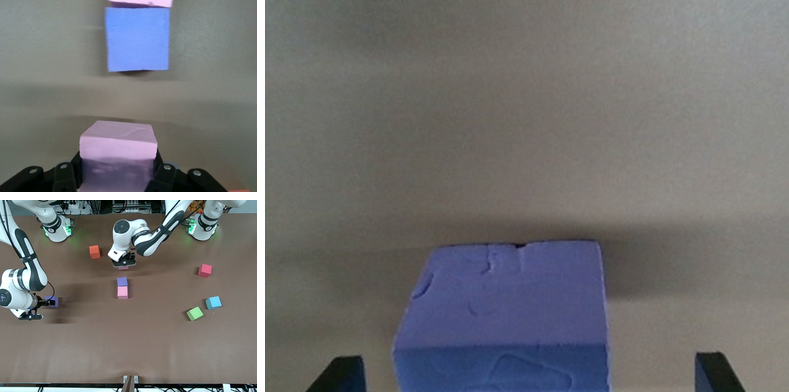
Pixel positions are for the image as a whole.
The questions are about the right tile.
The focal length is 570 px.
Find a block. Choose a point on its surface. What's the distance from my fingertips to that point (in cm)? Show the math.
Where the fingertips would meet: pixel (532, 362), depth ≈ 16.4 cm
Block: pixel (509, 388), depth ≈ 14.1 cm
Forward = object depth − fingertip depth = 14.1 − 16.4 = -2.3 cm
Right of the fingertips ≈ -0.4 cm
Down from the fingertips ≈ -0.1 cm
Distance = √(forward² + right² + down²) = √((-2.3)² + (-0.4)² + (-0.1)²) = 2.3 cm
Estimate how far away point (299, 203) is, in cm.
18.7
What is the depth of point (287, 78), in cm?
17.2
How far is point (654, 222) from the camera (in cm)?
19.0
